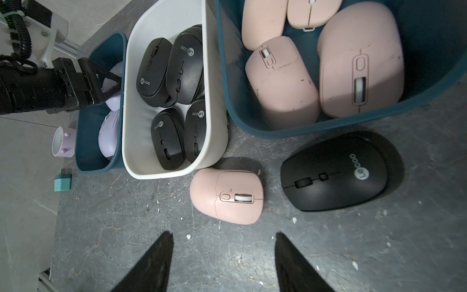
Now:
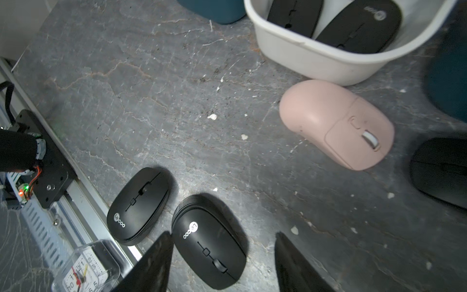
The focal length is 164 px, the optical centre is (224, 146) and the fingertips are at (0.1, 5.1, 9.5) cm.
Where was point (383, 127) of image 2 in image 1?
[247, 182]
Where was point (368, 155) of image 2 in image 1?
[252, 209]
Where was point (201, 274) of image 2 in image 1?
out of view
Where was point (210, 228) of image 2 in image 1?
out of view
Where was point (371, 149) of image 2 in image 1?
[249, 204]
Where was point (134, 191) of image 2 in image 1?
out of view
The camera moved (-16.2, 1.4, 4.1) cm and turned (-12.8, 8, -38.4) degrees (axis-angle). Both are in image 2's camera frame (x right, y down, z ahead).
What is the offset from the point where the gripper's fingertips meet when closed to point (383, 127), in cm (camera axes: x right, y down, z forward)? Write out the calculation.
Match in image 1: (247, 182)
Lens distortion: small
With the camera's turn undone = (247, 182) rotated by (12.8, -8, 38.4) degrees = (210, 146)
Shift in x = 210 - 383 = -173 px
Pixels from centre = 210 - 224 = -14 px
Depth = (focal length * move right - pixels from centre * move ahead) / shift = (164 * (-16.2) - (-14) * 4.1) / (-173) = (-2656.8 - (-57.4)) / (-173) = -2599.4 / (-173) = 15.0 cm
Right of the camera = (x - centre x) * depth / focal length = (383 - 224) * 15.0 / 164 = 14.5 cm
Down from the camera = (y - centre y) * depth / focal length = (127 - 146) * 15.0 / 164 = -1.7 cm
From the fingertips = (right, down, depth) - fingertips = (14.5, -1.7, 15.0) - (0.1, 5.1, 9.5) = (14.4, -6.8, 5.5) cm
Between the fingers? no
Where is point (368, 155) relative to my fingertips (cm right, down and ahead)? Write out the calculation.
Match in image 1: (252, 209)
Lens distortion: small
With the camera's turn undone = (252, 209) rotated by (12.8, -8, 38.4) degrees = (198, 168)
Shift in x = 198 - 368 = -170 px
Pixels from centre = 198 - 224 = -26 px
Depth = (focal length * move right - pixels from centre * move ahead) / shift = (164 * (-16.2) - (-26) * 4.1) / (-170) = (-2656.8 - (-106.6)) / (-170) = -2550.2 / (-170) = 15.0 cm
Right of the camera = (x - centre x) * depth / focal length = (368 - 224) * 15.0 / 164 = 13.2 cm
Down from the camera = (y - centre y) * depth / focal length = (155 - 146) * 15.0 / 164 = 0.8 cm
From the fingertips = (right, down, depth) - fingertips = (13.2, 0.8, 15.0) - (0.1, 5.1, 9.5) = (13.1, -4.3, 5.5) cm
Between the fingers? no
